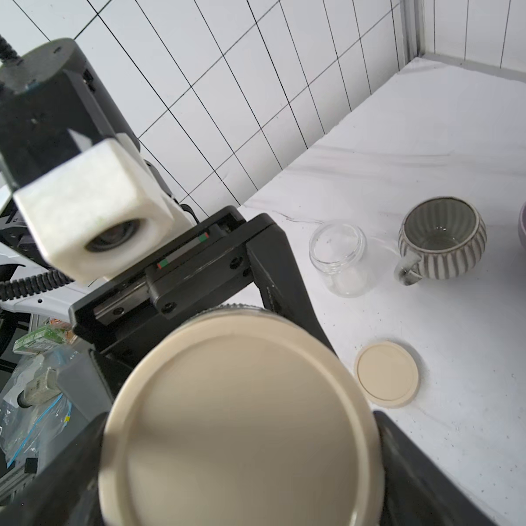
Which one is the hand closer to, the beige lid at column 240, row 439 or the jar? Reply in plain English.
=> My pick is the beige lid.
